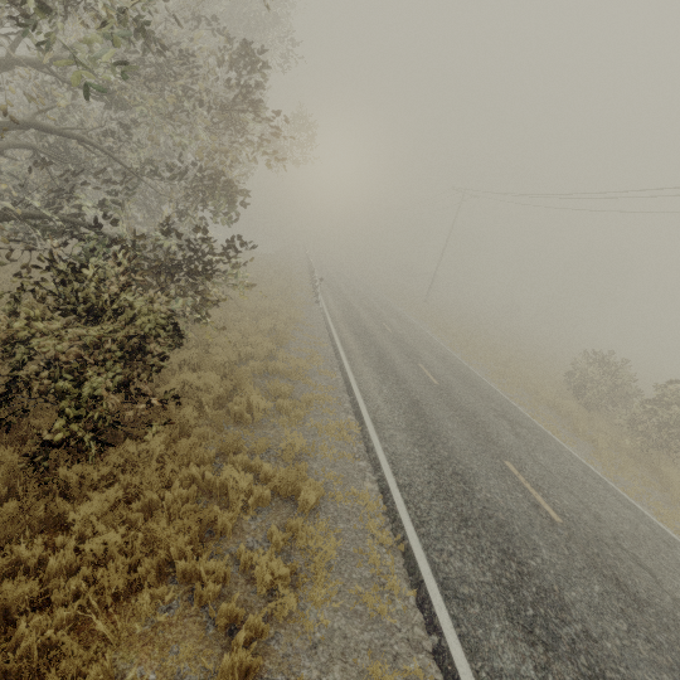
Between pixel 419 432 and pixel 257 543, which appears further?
pixel 419 432

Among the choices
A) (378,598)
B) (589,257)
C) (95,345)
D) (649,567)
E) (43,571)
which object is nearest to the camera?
(43,571)

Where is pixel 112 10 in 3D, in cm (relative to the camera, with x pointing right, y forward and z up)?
(-226, 395, 328)

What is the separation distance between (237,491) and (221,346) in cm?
661

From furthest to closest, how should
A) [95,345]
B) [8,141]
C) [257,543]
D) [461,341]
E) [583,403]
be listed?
[461,341], [583,403], [8,141], [95,345], [257,543]

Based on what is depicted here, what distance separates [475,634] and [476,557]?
1499 millimetres

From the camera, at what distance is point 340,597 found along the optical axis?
561 cm

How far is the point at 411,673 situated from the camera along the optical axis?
4.84m

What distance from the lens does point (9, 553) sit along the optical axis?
4810mm

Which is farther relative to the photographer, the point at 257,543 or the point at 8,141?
the point at 8,141

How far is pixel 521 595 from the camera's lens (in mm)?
6281

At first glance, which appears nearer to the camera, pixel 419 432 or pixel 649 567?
pixel 649 567

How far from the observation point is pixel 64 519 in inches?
223

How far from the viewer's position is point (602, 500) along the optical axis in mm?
10201

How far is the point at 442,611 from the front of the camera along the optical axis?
5.67 m

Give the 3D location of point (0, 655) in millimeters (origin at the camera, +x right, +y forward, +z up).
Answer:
(-3099, 3798, -2881)

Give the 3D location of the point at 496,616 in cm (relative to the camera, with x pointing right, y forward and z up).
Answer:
(222, 579, -390)

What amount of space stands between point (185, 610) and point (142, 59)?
36.5 feet

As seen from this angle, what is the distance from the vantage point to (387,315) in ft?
91.8

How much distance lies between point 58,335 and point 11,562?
2.97 metres
